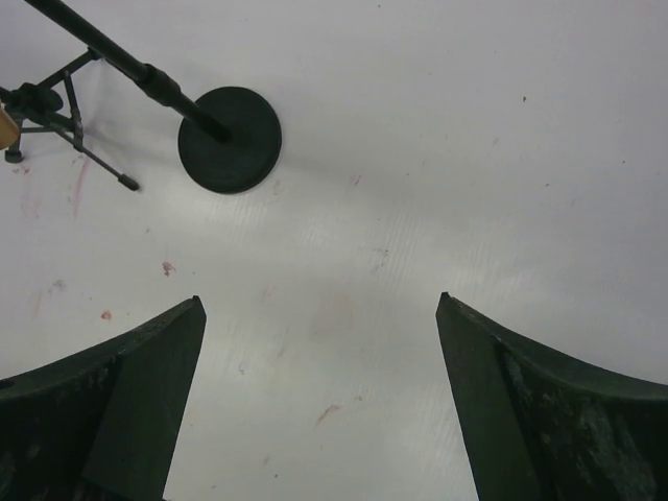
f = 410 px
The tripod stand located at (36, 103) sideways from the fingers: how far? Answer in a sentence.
Laterally, the tripod stand located at (36, 103) lies away from the gripper tips by 29.0cm to the left.
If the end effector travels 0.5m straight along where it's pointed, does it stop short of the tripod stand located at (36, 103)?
No
